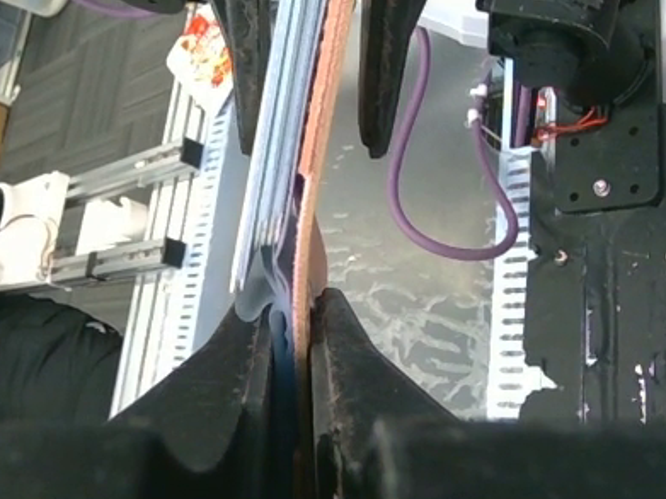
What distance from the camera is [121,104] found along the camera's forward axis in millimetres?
2732

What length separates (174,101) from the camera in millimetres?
894

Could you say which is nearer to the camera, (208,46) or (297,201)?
(297,201)

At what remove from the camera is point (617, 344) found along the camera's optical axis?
46.3 centimetres

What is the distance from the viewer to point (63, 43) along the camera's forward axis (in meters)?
3.31

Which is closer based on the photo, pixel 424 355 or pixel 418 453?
pixel 418 453

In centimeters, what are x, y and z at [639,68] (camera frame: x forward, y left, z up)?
(47.5, -19.7, 11.7)

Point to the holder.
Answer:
[331, 45]

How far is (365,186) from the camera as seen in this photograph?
639mm

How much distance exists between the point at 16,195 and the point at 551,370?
743 millimetres

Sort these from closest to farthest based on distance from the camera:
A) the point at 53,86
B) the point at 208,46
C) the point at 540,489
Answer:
the point at 540,489, the point at 208,46, the point at 53,86

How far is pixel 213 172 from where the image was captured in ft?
2.59

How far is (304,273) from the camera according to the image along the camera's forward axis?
0.359ft

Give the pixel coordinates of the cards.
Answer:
(292, 79)

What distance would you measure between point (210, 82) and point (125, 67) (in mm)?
2152

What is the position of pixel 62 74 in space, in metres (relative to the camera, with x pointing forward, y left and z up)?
(3.212, 1.214, 0.786)

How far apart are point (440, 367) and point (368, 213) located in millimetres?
152

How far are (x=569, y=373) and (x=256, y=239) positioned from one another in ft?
1.34

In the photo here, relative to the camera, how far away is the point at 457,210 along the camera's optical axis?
56.8 cm
